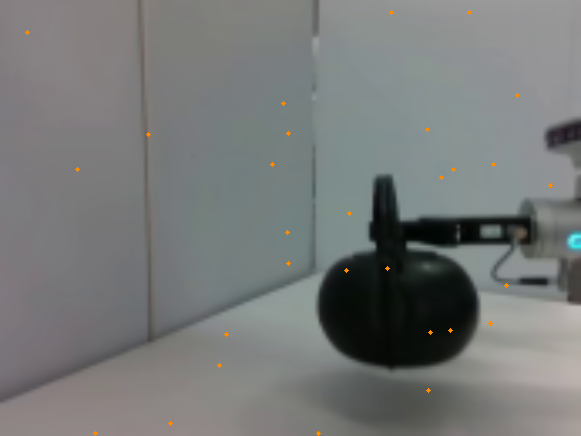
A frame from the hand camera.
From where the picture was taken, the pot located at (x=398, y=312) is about 37.9 cm away.
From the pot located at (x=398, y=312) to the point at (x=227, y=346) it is 28.0 cm.
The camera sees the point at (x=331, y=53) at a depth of 91.7 cm.
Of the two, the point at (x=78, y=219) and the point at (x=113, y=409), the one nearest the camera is the point at (x=113, y=409).
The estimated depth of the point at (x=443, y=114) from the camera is 83.9 cm.
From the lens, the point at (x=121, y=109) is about 57.3 cm away.
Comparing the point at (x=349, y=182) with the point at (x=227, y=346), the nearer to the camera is the point at (x=227, y=346).
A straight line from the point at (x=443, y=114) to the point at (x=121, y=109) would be 48.9 cm long.
